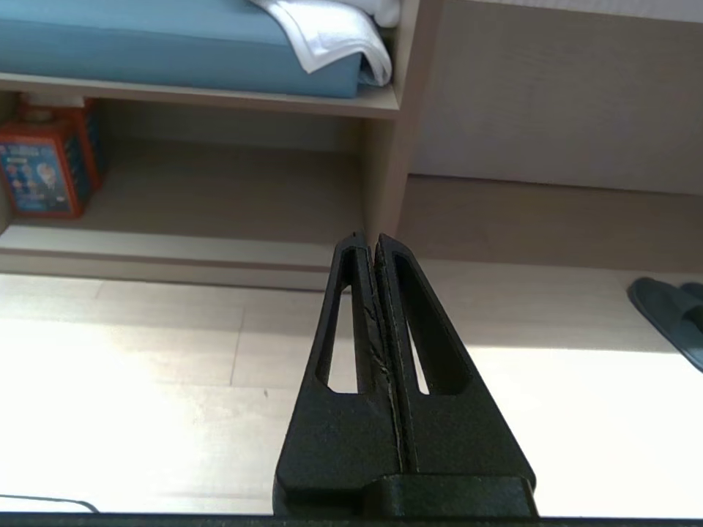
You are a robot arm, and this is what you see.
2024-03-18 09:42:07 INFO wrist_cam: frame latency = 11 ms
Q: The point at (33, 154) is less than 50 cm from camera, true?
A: No.
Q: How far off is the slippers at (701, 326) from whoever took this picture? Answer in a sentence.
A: The slippers at (701, 326) sits about 105.3 cm away.
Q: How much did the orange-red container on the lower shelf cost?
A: The photo doesn't show what the container cost, so I can't tell.
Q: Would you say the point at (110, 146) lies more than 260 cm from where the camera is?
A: No.
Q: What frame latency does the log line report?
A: 11 ms
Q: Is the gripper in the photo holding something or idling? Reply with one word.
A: Idling
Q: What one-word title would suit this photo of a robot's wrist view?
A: Gripper
